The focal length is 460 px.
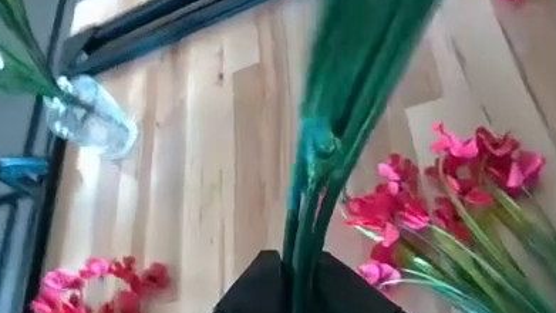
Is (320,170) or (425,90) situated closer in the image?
(320,170)

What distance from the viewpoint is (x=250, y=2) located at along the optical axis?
55.4cm

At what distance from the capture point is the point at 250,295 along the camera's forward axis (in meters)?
0.078

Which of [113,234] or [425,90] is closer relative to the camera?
[425,90]

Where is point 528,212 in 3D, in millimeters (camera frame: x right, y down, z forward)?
(169, 39, 317)

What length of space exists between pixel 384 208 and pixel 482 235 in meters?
0.067

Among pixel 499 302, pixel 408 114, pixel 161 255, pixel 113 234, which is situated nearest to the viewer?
pixel 499 302

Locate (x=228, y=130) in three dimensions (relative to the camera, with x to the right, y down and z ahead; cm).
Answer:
(-5.2, -2.6, 47.9)

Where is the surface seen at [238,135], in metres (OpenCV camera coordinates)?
(-0.041, -0.020, 0.469)

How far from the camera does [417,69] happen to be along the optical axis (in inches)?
16.45

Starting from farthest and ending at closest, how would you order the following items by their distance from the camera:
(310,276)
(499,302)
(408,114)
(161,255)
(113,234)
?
(113,234) > (161,255) > (408,114) > (499,302) > (310,276)

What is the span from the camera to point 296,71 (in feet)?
1.571

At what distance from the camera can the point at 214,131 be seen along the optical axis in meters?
0.486

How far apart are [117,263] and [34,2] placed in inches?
129.87

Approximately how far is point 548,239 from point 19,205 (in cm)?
229.6

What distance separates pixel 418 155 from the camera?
1.231ft

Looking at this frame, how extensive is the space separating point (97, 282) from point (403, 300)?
0.304 metres

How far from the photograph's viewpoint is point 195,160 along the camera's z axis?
1.569 ft

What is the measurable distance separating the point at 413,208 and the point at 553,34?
18.8cm

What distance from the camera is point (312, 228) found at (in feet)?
0.319

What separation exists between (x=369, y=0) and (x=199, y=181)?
1.275ft

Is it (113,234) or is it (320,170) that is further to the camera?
(113,234)

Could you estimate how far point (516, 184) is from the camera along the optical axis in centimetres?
30.6
